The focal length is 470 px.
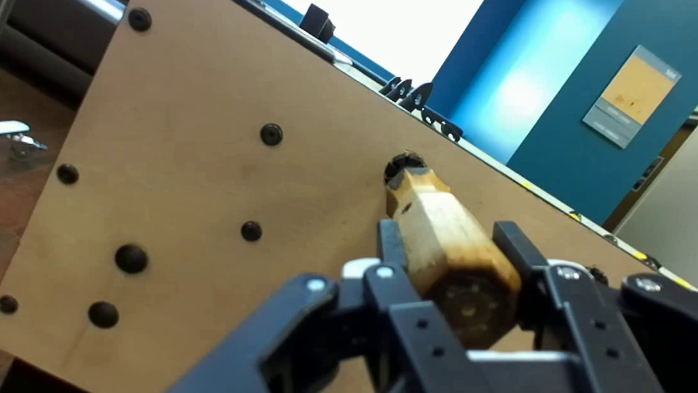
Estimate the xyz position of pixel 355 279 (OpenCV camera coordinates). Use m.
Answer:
(0.002, 0.024, 0.132)

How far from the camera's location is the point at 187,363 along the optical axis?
1.138 ft

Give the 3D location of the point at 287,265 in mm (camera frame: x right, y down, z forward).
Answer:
(-42, 48, 324)

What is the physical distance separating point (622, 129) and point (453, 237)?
2267 millimetres

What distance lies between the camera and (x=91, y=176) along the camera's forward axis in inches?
12.15

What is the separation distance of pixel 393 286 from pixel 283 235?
0.676ft

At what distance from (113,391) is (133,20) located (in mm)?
266

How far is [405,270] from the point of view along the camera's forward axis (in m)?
0.137

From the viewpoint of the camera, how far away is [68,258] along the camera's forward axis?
32.5 cm

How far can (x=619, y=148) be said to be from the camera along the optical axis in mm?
2080

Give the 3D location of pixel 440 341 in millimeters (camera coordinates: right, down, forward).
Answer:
(18, 28, 91)

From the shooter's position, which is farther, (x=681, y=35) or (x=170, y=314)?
(x=681, y=35)

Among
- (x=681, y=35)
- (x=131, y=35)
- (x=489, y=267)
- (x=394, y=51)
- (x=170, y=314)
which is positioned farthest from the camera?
(x=394, y=51)

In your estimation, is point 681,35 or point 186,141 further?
point 681,35

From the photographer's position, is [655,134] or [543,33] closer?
[655,134]

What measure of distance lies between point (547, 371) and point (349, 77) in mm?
228

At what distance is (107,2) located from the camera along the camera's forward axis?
2131 mm

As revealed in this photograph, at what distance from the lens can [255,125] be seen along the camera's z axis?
0.297 meters

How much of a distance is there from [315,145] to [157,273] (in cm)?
14.3

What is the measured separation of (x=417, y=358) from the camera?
0.086 meters

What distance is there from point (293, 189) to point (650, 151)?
2262 millimetres

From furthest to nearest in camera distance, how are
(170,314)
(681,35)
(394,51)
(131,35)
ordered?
(394,51), (681,35), (170,314), (131,35)

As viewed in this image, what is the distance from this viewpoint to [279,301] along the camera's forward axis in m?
0.112
